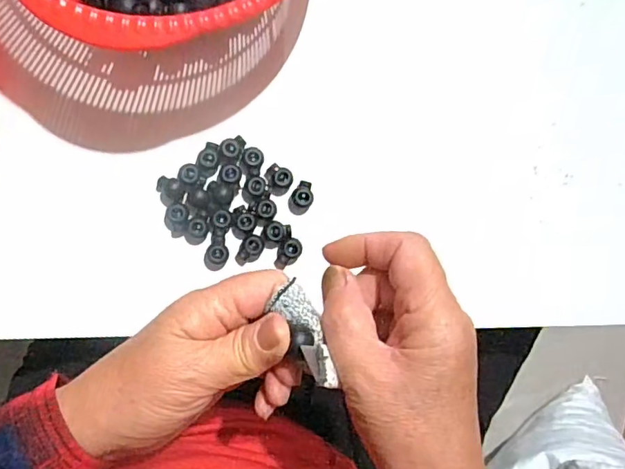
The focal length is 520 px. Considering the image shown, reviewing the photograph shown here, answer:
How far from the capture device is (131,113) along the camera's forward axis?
1.134 ft

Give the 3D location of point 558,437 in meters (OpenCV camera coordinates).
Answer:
(0.398, 0.330, 0.872)

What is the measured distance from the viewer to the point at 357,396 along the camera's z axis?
23.3 centimetres

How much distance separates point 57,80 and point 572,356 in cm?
98.0

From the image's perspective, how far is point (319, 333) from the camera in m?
0.248

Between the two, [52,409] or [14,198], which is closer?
[52,409]

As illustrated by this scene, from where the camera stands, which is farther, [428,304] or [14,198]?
[14,198]

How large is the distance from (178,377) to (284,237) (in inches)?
5.61

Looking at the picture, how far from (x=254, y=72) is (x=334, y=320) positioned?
20.0cm

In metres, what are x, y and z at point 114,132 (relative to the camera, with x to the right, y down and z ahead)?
(-0.134, -0.069, 0.344)

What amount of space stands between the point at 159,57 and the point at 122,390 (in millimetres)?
227

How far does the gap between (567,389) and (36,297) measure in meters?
0.897

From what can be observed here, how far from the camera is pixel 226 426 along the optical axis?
36.1cm

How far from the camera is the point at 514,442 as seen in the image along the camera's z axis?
2.949 ft

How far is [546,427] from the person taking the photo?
0.905 meters

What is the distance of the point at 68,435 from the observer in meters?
0.241

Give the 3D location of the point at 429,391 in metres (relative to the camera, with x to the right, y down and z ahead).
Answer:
(0.050, 0.067, 0.226)

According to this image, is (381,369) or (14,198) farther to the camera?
(14,198)

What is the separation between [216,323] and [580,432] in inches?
32.88

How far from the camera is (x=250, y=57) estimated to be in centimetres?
36.1

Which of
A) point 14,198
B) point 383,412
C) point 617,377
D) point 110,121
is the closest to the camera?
point 383,412

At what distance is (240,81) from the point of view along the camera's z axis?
359 mm

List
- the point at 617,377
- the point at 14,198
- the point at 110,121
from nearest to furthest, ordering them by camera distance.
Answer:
the point at 110,121 < the point at 14,198 < the point at 617,377
